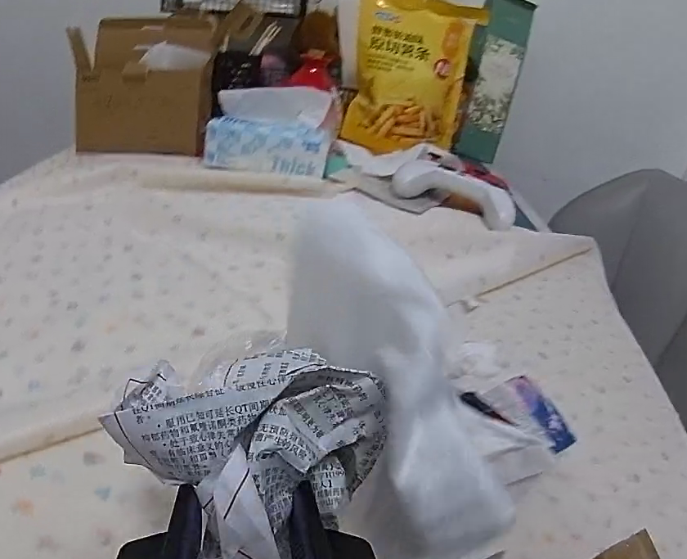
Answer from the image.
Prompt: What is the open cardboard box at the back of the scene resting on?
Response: The cloth-covered table

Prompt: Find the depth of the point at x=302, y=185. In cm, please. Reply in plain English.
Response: Its depth is about 53cm.

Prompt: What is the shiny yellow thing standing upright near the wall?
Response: It is a bag of snacks with a picture of fries on it.

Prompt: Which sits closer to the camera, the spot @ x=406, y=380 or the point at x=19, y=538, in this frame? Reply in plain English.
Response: It looks like the spot @ x=406, y=380 is nearer.

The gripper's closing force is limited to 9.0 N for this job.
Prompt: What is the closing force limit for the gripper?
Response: 9.0 N

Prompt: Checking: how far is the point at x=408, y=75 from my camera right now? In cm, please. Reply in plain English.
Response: Maybe 78cm.

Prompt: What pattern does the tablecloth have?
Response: It has small, faint, scattered coloured marks on a cream background.

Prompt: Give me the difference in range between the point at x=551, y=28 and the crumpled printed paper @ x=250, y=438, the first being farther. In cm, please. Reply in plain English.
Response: My estimate is 81cm.

